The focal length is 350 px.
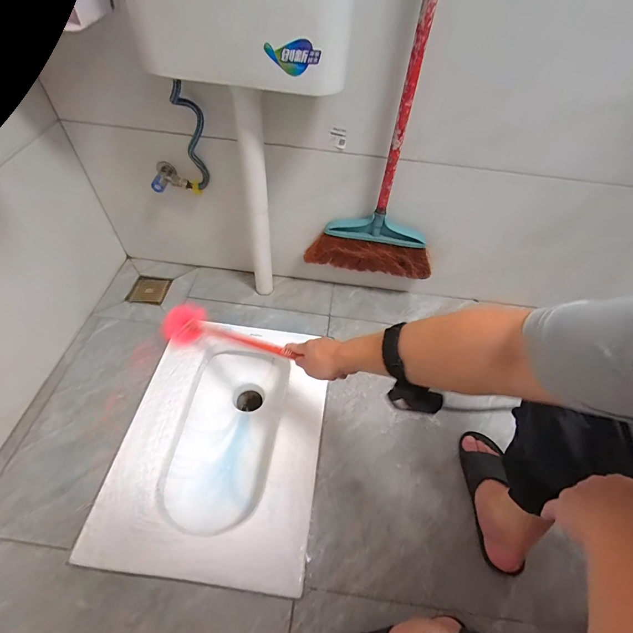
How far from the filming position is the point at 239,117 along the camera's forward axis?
0.62 m

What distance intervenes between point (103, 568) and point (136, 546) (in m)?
0.06

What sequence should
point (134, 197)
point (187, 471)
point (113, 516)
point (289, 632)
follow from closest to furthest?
point (289, 632) < point (113, 516) < point (187, 471) < point (134, 197)

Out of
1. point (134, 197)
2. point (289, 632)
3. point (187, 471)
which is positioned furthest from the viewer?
point (134, 197)

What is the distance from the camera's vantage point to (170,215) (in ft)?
3.00

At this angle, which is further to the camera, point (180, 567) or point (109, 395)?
point (109, 395)

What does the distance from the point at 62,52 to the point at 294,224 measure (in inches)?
21.52

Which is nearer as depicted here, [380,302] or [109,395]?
[109,395]

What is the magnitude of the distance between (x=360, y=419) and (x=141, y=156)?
77.5cm

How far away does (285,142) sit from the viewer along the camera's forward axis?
0.74 metres

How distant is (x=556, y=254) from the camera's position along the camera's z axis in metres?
0.88

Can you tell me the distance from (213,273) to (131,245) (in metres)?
0.24

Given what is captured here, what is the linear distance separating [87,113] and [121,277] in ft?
1.44

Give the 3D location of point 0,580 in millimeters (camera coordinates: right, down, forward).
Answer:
(-517, 432, 572)

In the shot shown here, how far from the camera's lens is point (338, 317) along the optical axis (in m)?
0.96

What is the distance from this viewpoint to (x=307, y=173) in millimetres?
799

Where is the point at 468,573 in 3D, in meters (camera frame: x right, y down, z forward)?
(0.272, 0.460, 0.623)

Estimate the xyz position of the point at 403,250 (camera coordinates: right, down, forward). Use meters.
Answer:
(0.212, -0.162, 0.851)

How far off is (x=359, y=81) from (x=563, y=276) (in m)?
0.73

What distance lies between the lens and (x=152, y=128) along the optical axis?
740 millimetres

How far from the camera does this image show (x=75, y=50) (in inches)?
24.83

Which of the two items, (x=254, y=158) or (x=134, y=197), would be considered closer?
(x=254, y=158)

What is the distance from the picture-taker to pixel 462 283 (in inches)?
40.62
